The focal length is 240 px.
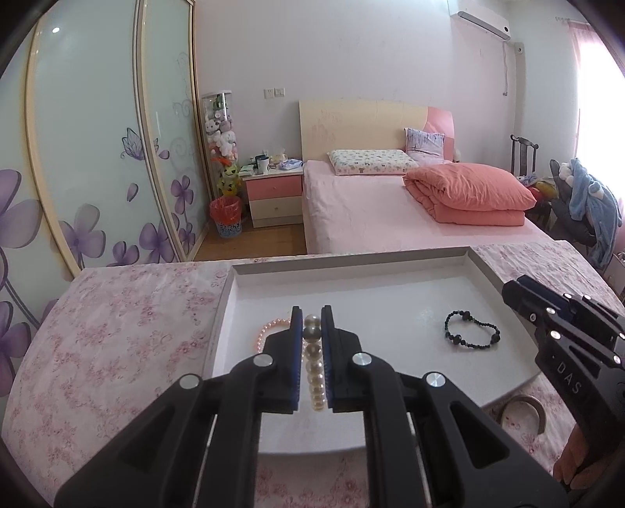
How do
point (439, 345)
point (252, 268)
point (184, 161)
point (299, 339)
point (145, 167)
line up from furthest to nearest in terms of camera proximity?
point (184, 161), point (145, 167), point (252, 268), point (439, 345), point (299, 339)

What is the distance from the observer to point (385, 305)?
0.852 feet

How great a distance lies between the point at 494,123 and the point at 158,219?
3.358m

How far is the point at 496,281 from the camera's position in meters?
0.239

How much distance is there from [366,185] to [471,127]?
5.598ft

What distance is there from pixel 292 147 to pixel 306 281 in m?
1.956

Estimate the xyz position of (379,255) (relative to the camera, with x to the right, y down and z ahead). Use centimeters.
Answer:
(8.5, 0.0, 29.3)

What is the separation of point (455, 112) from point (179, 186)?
262.3cm

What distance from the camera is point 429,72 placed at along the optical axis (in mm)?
1589

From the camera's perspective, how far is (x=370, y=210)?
3.896 feet

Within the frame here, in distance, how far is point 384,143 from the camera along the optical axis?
192.8 cm

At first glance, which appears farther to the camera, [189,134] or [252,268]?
[189,134]

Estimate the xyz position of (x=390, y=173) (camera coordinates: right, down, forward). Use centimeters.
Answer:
(58.0, -60.4, 163.9)

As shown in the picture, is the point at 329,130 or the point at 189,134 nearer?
the point at 189,134

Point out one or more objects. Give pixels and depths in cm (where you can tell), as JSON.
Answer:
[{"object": "nightstand", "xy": [273, 195], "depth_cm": 185.3}, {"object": "wardrobe", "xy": [97, 156]}, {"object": "shallow white tray", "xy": [391, 274], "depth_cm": 29.9}, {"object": "bed", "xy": [391, 211], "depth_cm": 116.9}, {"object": "white pearl string", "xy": [314, 367]}]

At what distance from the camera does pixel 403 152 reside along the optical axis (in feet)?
5.977

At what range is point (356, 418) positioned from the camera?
15.9 centimetres

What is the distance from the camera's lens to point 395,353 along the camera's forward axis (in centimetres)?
20.9
